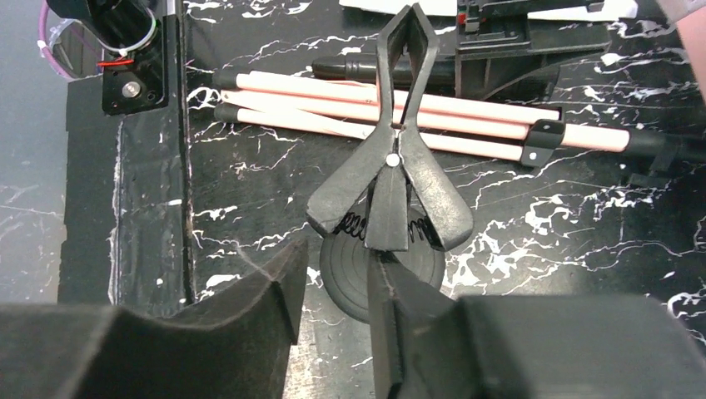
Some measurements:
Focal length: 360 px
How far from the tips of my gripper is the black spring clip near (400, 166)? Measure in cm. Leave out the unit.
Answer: 5.3
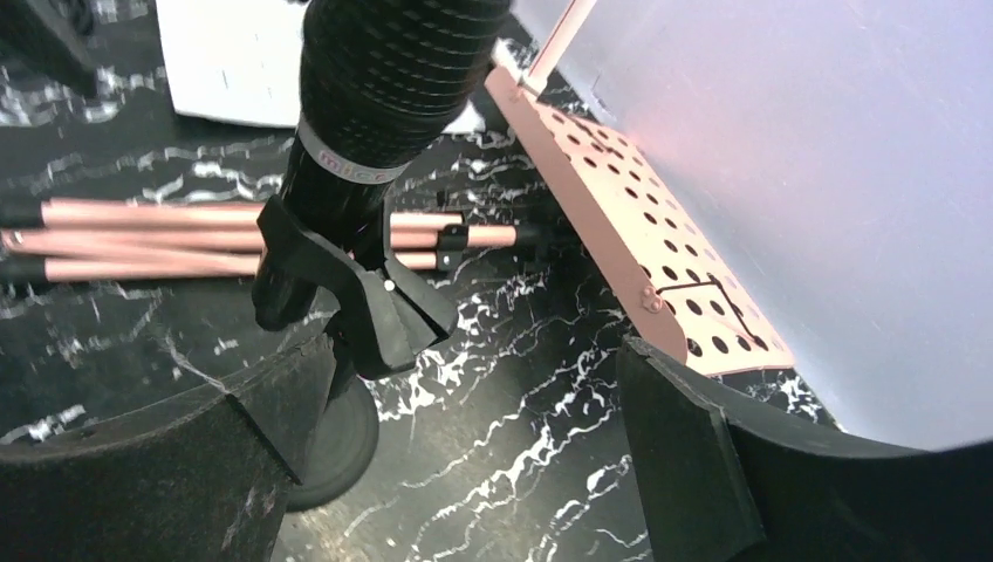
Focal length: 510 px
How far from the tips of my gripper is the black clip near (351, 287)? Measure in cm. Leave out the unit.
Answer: 5.4
